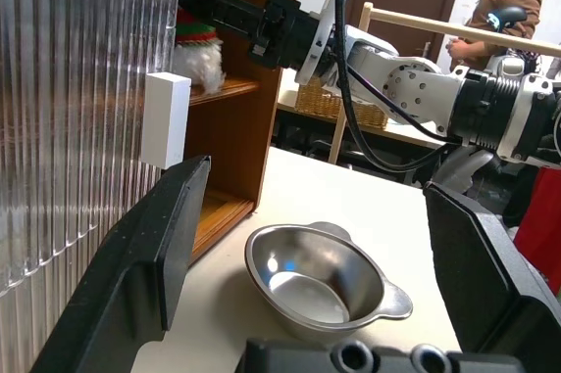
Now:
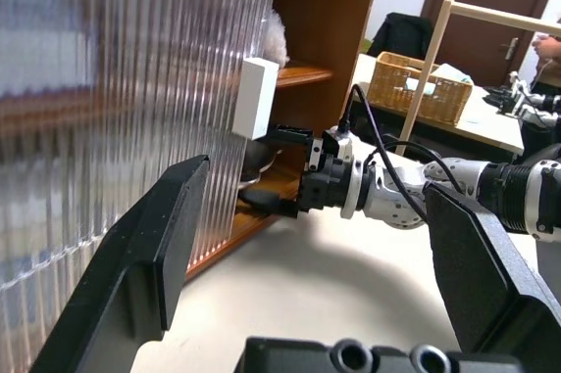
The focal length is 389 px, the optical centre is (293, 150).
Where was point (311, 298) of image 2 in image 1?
hidden
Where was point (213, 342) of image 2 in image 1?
out of view
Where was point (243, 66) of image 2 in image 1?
[147, 82]
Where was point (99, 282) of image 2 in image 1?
on the gripper
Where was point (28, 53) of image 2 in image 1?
out of view
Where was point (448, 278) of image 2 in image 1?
on the gripper
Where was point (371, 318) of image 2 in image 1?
hidden
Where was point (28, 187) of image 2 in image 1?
out of view
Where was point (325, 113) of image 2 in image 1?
[252, 128]
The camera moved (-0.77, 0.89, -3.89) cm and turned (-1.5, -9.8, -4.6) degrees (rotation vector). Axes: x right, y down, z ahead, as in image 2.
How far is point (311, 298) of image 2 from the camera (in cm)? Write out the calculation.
Same point in image 1: hidden, so can't triangulate
Estimated depth ≈ 35.5 cm
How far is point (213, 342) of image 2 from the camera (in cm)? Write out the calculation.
Same point in image 1: out of view, so can't triangulate
Estimated depth ≈ 28.9 cm
